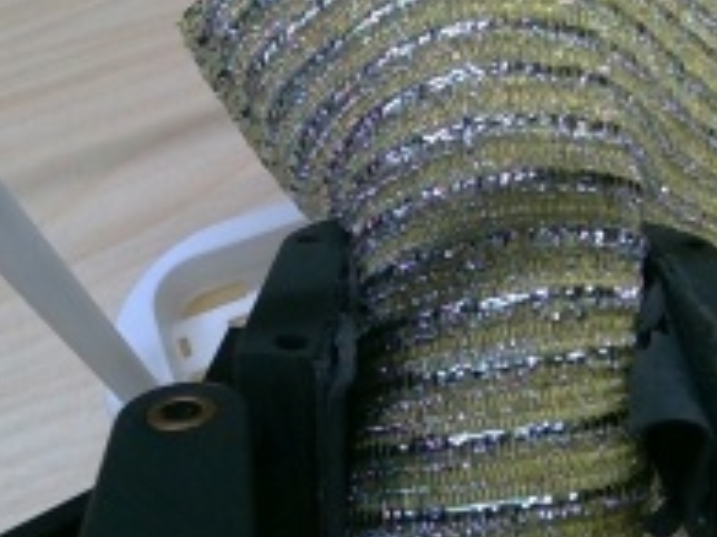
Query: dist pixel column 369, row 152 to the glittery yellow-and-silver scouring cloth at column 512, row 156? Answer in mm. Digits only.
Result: 17
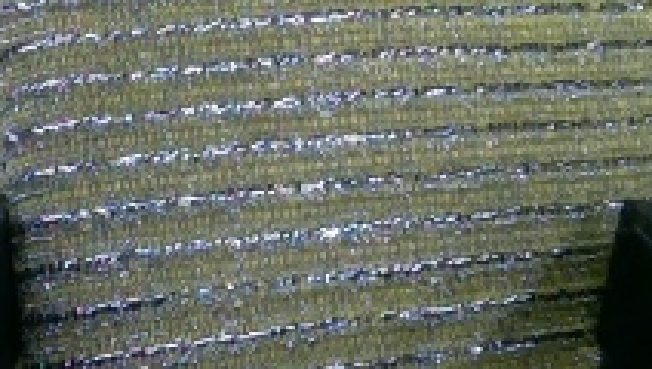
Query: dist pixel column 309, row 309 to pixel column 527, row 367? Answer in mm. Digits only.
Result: 35
